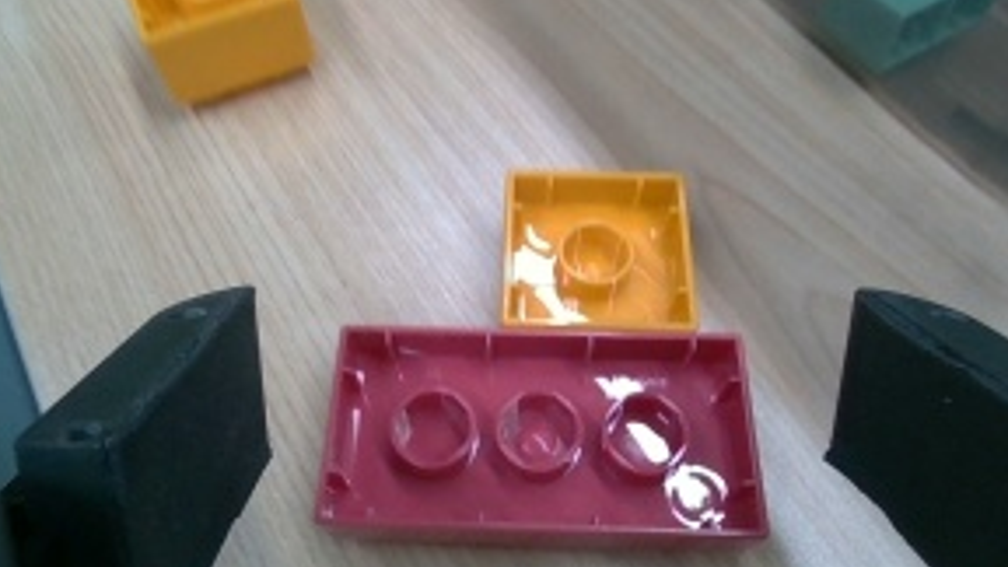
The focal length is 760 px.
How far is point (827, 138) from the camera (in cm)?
15.8
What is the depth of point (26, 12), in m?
0.184
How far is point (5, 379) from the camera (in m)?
0.197
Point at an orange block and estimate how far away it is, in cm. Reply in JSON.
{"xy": [596, 222], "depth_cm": 13.3}
